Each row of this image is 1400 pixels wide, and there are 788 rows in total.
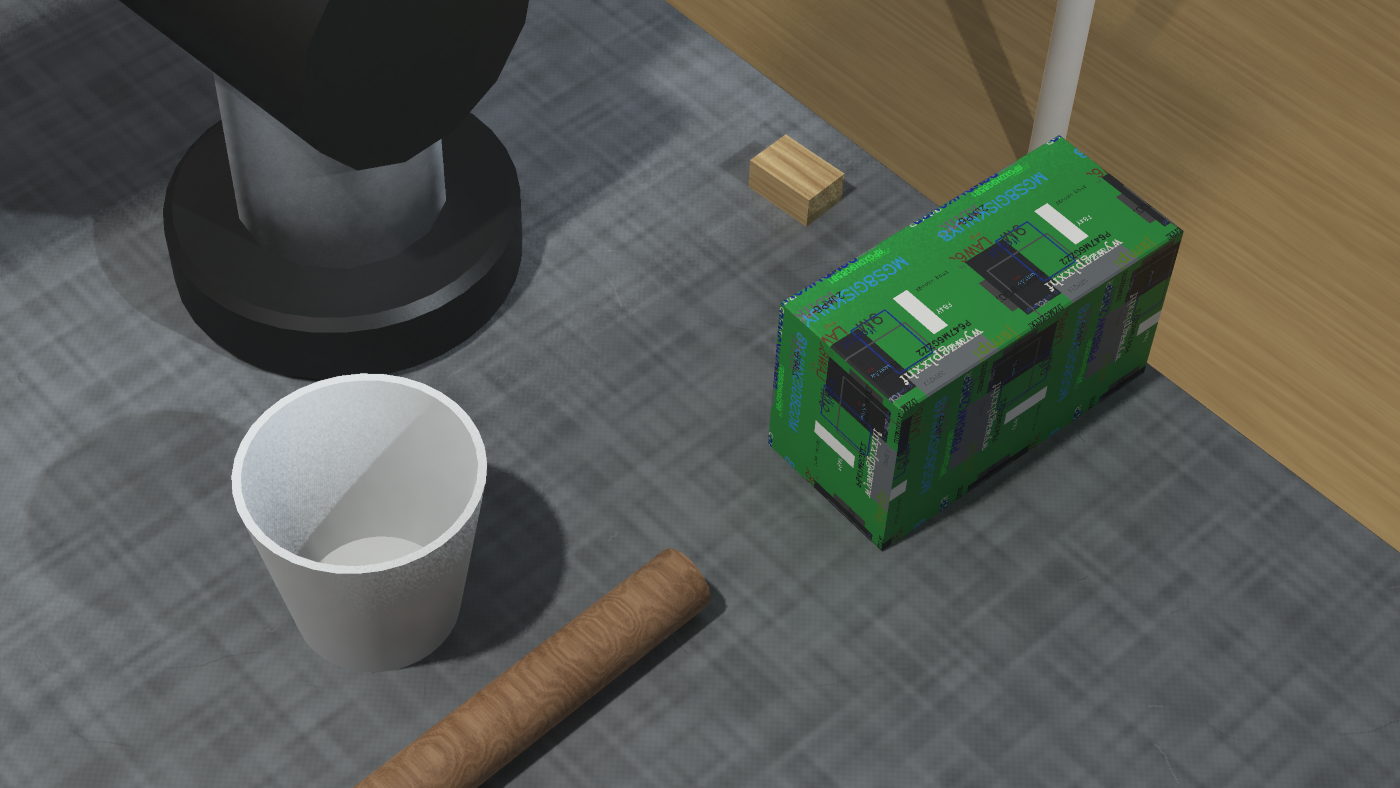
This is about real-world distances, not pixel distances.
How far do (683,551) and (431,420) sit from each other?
110mm

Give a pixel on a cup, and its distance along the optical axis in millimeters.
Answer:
(361, 507), 803 millimeters

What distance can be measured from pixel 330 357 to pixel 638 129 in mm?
186

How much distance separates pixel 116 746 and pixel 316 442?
0.122 metres

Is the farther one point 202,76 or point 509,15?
point 202,76

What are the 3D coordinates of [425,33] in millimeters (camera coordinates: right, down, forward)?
(-94, -123, 769)

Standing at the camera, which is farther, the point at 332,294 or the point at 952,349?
the point at 332,294

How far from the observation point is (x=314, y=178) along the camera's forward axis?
32.26 inches

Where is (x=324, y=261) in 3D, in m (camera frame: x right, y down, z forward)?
(-0.142, -0.050, 0.853)

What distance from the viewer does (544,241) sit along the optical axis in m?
0.916

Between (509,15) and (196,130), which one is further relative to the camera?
(196,130)

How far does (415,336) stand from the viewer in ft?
2.801

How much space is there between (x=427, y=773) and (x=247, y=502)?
0.107m

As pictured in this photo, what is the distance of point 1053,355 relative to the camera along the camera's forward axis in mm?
812

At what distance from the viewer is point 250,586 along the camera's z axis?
0.803 metres

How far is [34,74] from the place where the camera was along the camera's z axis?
0.970 m

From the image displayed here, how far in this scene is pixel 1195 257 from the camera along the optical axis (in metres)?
1.832

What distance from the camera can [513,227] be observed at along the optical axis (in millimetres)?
877

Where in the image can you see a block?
(796,180)
